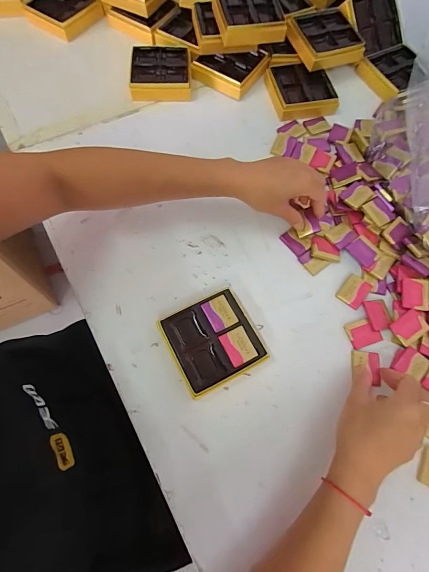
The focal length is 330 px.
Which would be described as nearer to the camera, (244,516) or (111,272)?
(244,516)

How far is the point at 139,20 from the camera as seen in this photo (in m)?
0.610

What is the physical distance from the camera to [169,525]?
1.451ft

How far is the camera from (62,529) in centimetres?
41.0

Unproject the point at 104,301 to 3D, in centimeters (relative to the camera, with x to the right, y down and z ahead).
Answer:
(-14.0, 2.0, 42.0)

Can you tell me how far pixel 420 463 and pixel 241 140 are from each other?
1.650ft

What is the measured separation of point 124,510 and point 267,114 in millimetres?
620

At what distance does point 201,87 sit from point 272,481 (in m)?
0.612

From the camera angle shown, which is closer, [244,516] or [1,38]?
[244,516]

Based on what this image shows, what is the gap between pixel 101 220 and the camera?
1.523 feet

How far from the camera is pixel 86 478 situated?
0.433 m

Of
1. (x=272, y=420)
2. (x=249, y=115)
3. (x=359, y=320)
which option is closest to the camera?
(x=272, y=420)

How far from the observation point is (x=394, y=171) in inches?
19.12

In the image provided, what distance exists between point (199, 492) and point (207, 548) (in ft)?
0.154

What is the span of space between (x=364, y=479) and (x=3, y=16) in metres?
0.931

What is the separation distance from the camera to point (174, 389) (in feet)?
1.260

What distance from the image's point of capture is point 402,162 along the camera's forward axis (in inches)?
19.09

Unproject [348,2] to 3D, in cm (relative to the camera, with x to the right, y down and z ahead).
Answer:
(23.2, -49.1, 57.4)

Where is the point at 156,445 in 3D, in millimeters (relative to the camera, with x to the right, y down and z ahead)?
(-63, 173, 361)

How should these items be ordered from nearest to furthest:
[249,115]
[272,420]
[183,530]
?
1. [183,530]
2. [272,420]
3. [249,115]

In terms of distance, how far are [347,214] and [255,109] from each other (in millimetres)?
239

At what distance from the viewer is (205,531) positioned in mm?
330

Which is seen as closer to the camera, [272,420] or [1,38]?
[272,420]
